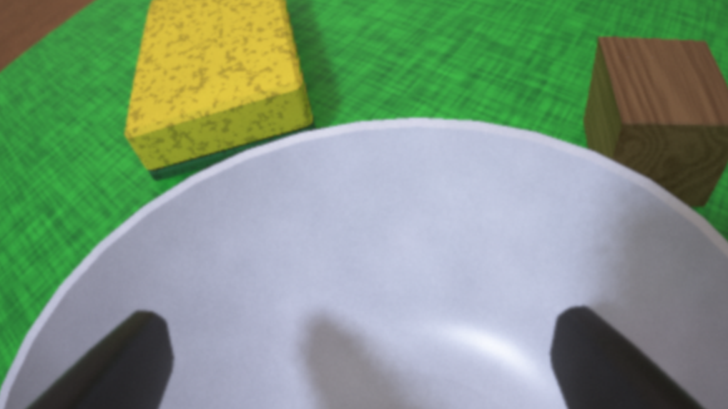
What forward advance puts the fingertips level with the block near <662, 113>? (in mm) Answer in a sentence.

The approach-axis offset between the TCP and the block near <662, 113> is 49 mm.

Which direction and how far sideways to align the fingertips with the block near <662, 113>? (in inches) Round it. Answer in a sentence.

Centering the tool tip on the block near <662, 113> calls for a sideways translation of 3 in to the right.

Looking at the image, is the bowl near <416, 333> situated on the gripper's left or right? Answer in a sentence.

Relative to the end effector, the bowl near <416, 333> falls on the right.

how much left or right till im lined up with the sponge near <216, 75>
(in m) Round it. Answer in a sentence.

For the fingers to line up with the sponge near <216, 75>, the hand should shift 0.06 m to the left.

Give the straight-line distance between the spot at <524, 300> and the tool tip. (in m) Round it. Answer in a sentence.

The spot at <524, 300> sits 0.06 m from the gripper's fingertips.

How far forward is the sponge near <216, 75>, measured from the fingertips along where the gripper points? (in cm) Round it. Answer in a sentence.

The forward distance from the fingertips along the tool axis to the sponge near <216, 75> is 12 cm.

